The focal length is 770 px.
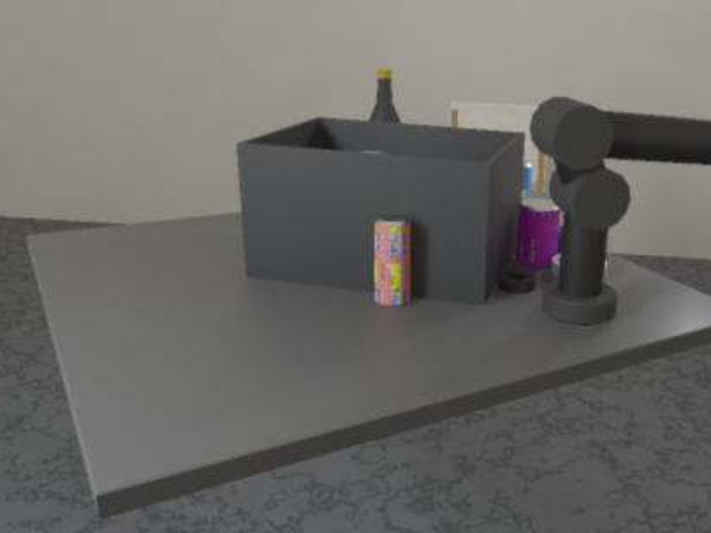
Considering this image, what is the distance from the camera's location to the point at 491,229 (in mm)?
1162

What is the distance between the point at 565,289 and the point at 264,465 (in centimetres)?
51.9

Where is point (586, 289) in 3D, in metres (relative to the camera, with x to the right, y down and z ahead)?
(0.338, 0.033, 1.089)

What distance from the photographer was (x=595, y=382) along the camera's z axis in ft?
8.62

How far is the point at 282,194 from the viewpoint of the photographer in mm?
1235

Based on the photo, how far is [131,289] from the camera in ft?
4.16

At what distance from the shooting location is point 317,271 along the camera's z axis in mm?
1257

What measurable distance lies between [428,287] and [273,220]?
0.882 ft

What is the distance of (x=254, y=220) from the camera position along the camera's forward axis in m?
1.27

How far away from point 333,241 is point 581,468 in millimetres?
1301

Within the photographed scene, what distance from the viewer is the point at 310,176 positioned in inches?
47.54

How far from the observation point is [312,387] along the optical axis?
93.9 cm

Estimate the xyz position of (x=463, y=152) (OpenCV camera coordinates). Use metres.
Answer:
(0.199, -0.211, 1.402)

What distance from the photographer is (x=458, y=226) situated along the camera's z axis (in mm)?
1142

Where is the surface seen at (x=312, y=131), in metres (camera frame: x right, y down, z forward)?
(-0.075, -0.251, 1.462)
